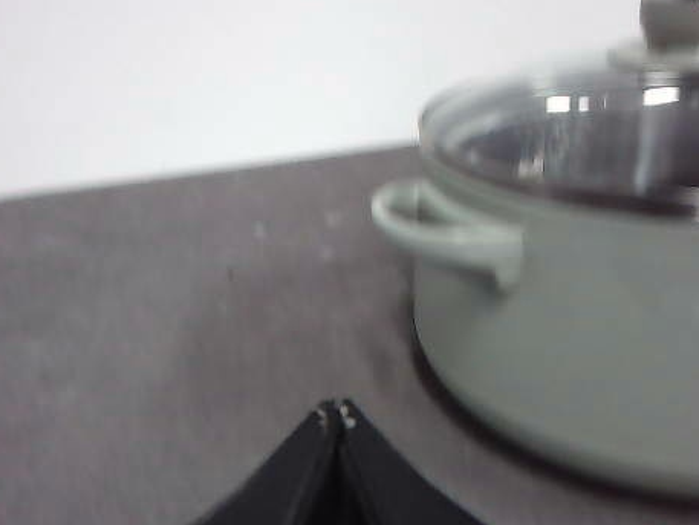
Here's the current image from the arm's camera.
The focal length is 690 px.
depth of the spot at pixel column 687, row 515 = 0.284 m
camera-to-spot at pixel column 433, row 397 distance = 0.370 m
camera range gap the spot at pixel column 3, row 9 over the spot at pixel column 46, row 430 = 0.311 m
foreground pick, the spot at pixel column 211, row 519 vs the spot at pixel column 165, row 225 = the spot at pixel column 211, row 519
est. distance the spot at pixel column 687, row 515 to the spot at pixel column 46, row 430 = 0.311 m
